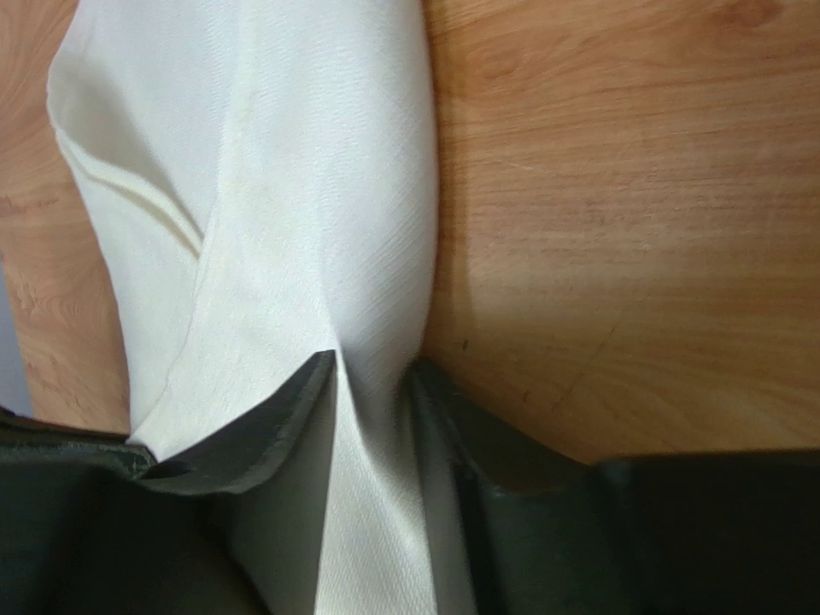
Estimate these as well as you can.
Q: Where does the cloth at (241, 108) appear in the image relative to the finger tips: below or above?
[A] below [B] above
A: [B]
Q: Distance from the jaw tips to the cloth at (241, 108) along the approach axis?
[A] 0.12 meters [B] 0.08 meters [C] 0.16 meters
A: [B]
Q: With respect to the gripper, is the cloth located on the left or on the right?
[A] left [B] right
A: [A]
